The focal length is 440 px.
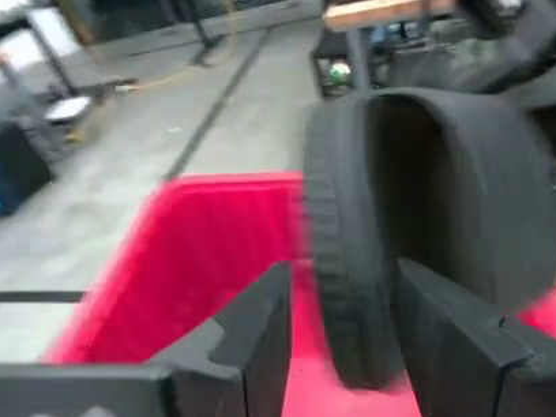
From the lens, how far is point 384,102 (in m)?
0.151

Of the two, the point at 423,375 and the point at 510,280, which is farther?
the point at 510,280

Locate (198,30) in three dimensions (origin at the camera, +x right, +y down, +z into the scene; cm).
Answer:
(-85.5, -192.2, 479.1)

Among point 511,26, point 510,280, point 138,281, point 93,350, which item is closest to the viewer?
point 510,280

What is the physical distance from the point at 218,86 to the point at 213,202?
3.489 m

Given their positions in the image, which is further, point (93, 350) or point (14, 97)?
point (14, 97)

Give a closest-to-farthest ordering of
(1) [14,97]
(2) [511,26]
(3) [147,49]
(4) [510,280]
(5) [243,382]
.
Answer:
(5) [243,382]
(4) [510,280]
(2) [511,26]
(1) [14,97]
(3) [147,49]

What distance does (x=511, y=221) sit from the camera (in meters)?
0.148

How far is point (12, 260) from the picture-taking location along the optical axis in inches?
102.01

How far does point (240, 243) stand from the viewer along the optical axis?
62.2 centimetres

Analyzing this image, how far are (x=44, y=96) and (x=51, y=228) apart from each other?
208.0 centimetres

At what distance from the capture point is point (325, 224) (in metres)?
0.121

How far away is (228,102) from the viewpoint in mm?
3568

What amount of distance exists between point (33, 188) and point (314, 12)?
3409 mm

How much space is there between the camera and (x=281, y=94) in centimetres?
342.8

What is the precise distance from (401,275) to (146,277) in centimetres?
47.1

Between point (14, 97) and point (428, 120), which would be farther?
point (14, 97)

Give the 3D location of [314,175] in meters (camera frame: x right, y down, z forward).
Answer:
(0.011, -0.010, 0.128)

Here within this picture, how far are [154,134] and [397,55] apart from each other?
6.190 feet

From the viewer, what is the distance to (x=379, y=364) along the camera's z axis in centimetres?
11.8

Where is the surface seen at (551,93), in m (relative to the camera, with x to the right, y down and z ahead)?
(0.133, -0.056, 0.205)

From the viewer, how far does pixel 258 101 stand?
342.0cm

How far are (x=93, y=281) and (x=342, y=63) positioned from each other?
1.744m
